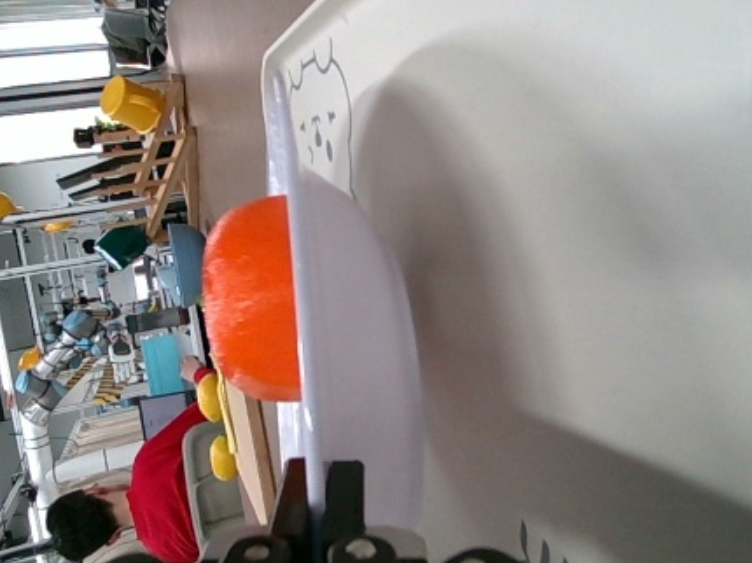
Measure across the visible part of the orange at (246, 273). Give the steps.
Real size ≈ 6.4 cm
Opposite edges: (242, 205), (256, 397)
Size in pixels = √((256 − 242)² + (397 − 205)²) = 193 px
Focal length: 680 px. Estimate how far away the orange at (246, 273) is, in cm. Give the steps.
Depth = focal length × real size / size in pixels = 680 × 6.4 / 193 = 22.5 cm
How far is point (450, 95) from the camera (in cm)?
20.4
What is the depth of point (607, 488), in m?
0.161
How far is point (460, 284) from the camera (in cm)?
21.9
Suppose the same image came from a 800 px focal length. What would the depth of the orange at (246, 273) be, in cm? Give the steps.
Depth = focal length × real size / size in pixels = 800 × 6.4 / 193 = 26.5 cm
